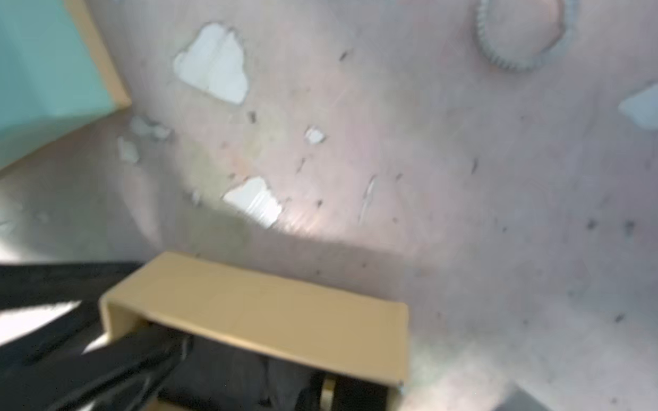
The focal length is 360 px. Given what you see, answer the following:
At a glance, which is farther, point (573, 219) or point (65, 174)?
point (65, 174)

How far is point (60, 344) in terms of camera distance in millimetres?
97

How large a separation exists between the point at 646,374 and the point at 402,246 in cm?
6.9

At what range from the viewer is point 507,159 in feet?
0.28

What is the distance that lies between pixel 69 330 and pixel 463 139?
4.59 inches

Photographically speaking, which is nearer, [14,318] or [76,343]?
[76,343]

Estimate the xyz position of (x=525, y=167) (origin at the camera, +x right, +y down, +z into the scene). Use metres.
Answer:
(0.046, -0.009, 0.086)

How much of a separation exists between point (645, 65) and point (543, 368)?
0.07 meters

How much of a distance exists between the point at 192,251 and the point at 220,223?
0.58 inches

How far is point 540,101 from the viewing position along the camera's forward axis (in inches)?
3.21

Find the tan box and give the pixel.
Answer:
[253, 310]

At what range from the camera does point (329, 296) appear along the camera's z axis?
10.3 cm

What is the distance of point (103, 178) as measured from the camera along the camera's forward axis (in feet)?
0.36

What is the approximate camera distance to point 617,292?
3.59 inches

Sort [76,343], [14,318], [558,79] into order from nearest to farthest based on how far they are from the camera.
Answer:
[558,79] → [76,343] → [14,318]

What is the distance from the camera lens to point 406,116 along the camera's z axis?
0.289ft

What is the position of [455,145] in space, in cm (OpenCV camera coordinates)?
(3.1, -1.3, 8.8)

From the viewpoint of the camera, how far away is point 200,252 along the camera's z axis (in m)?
0.11
